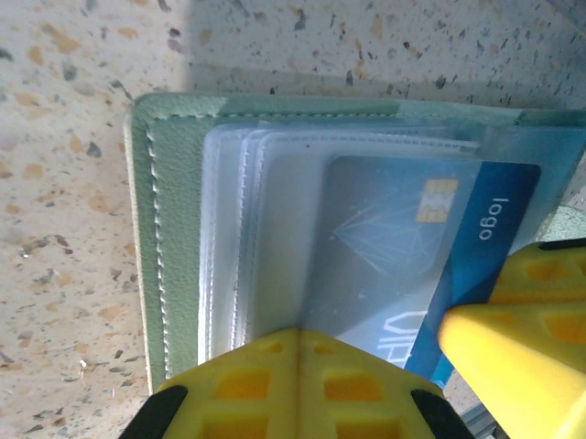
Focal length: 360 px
**Question:** Is the blue credit card @ (394, 247) on the left or right of the gripper as seen in the photo?
**Answer:** right

**Question:** Estimate the straight-line distance from the gripper tips to the holder @ (298, 333).
**Answer:** 0.4 inches

**Question:** how far away is the blue credit card @ (394, 247) from the camera in this shot
**Answer:** 3.6 inches

**Question:** How much up-down offset separates the blue credit card @ (394, 247) from the TCP's approach line in the tool frame?
**Answer:** 1.0 inches up

